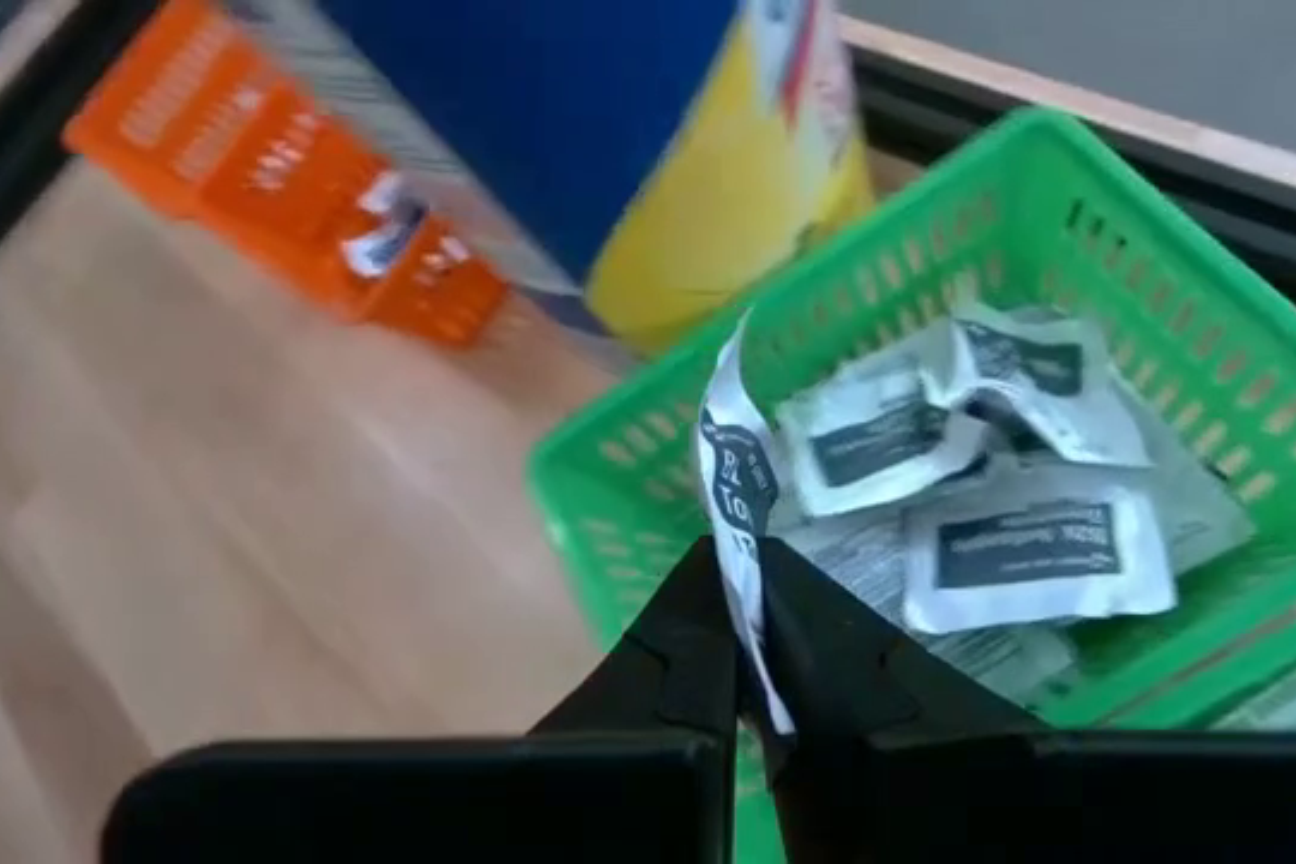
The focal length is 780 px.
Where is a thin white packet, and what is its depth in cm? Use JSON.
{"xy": [1035, 363], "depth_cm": 18.8}
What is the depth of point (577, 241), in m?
0.164
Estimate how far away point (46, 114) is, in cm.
44.2
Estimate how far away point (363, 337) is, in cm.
31.0
